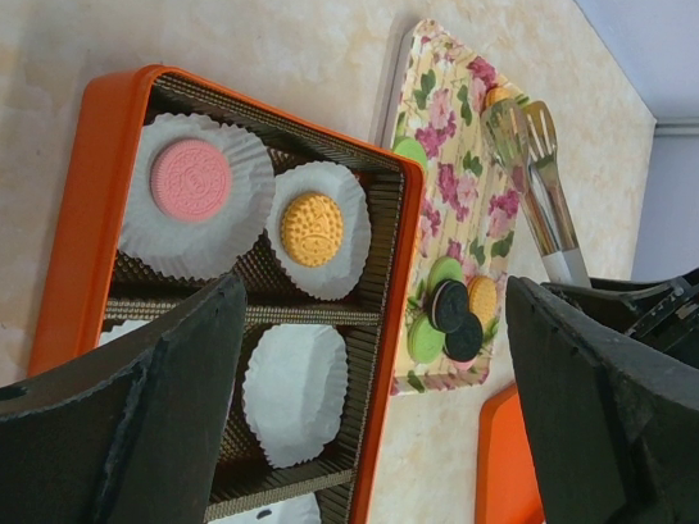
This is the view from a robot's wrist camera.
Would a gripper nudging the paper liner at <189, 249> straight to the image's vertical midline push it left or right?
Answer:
right
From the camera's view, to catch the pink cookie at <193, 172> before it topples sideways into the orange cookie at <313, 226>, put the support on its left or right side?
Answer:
right
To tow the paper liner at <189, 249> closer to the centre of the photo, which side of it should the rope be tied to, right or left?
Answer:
right
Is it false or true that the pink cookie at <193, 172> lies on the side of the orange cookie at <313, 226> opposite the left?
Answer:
false
